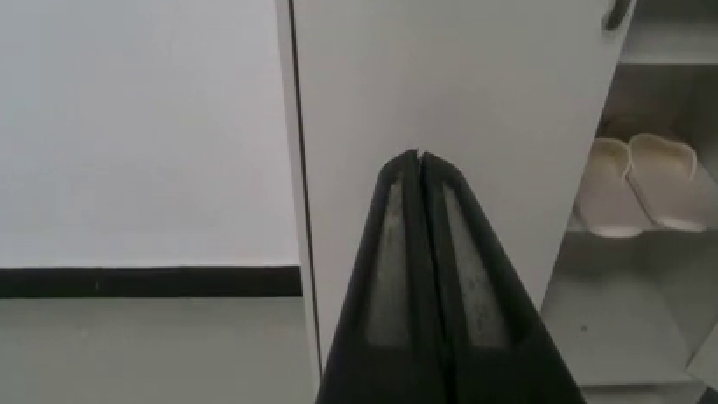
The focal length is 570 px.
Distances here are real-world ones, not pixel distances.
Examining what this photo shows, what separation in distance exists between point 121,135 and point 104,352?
1.241 feet

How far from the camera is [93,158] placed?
0.857m

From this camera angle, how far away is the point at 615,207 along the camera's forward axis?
27.26 inches

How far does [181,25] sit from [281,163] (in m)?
0.236

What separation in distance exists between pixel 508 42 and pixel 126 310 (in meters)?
0.839

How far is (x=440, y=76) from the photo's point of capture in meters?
0.458

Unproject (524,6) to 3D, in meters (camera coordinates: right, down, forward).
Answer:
(0.123, -0.146, 0.424)

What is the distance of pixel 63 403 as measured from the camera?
908 mm

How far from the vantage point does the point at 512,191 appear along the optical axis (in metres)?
0.541

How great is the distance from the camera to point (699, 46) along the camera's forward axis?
0.553 meters

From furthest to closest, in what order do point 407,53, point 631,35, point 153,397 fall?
point 153,397
point 631,35
point 407,53

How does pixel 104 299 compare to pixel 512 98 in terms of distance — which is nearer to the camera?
pixel 512 98

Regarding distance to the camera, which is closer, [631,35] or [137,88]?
[631,35]

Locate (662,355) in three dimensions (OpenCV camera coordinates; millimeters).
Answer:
(433, 220, 810)

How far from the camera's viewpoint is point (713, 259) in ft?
2.432

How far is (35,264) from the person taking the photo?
3.249ft

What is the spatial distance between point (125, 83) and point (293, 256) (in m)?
0.382

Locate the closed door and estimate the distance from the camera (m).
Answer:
(463,83), 0.462 m
